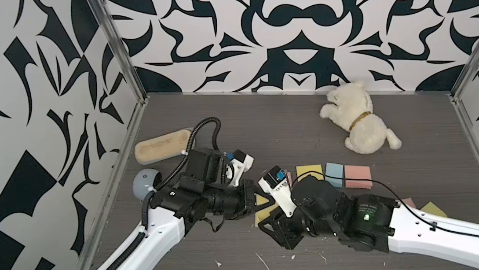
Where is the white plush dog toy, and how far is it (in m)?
(350, 106), 1.054 m
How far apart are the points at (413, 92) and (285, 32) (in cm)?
54.8
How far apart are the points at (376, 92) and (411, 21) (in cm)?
30.1
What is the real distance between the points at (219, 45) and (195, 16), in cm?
12.1
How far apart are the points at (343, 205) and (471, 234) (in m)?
0.186
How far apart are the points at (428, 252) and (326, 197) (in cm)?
16.3
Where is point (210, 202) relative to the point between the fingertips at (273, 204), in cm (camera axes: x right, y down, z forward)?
-12.0, -2.8, -10.6
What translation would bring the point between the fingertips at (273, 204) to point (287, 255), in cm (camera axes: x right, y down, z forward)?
3.2, 15.3, 9.5
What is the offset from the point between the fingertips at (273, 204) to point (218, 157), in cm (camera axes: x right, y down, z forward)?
-10.4, -11.9, -11.2
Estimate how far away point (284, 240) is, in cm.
61.0
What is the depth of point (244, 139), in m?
1.092
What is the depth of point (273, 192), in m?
0.632
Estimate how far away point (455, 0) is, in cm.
98.8
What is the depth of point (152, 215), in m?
0.545
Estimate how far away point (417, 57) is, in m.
1.131
